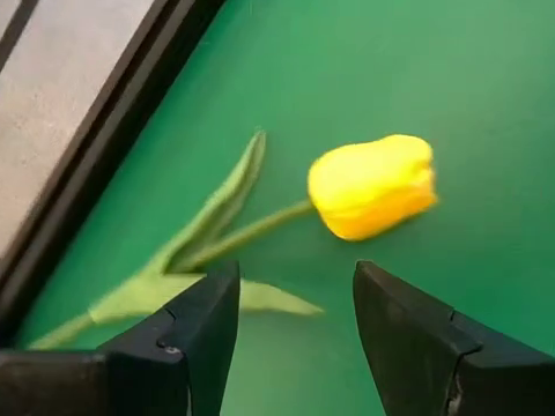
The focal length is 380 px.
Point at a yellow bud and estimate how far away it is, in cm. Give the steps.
Position in the image: (371, 178)
Opposite edges: (312, 201), (433, 174)
Size in the image = √((433 - 312)² + (201 - 174)²) = 124 px
Actual size ≈ 4.7 cm
Distance = focal length · actual size / size in the image = 380 · 4.7 / 124 = 14.4 cm
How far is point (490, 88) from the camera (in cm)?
15.7
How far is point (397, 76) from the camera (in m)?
0.17
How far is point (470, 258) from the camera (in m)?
0.15
